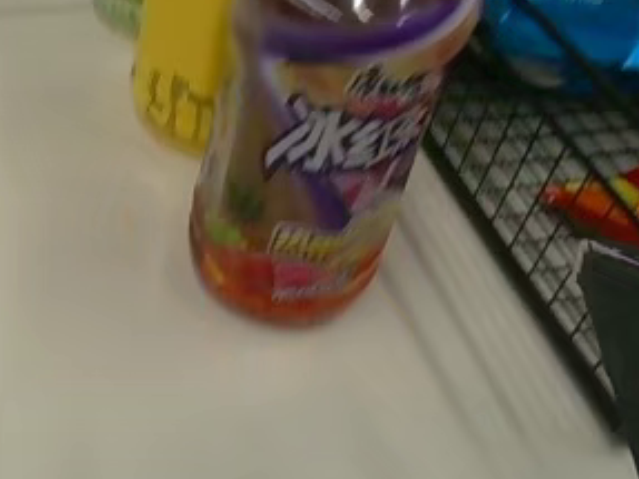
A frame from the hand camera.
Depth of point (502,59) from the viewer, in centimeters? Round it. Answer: 30 centimeters
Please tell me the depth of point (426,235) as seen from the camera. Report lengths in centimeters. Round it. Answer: 31 centimeters
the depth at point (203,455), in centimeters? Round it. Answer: 24 centimeters
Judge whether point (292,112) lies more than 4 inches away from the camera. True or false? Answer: true
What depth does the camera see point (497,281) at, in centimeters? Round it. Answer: 30 centimeters
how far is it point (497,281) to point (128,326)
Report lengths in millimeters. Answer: 125 millimeters
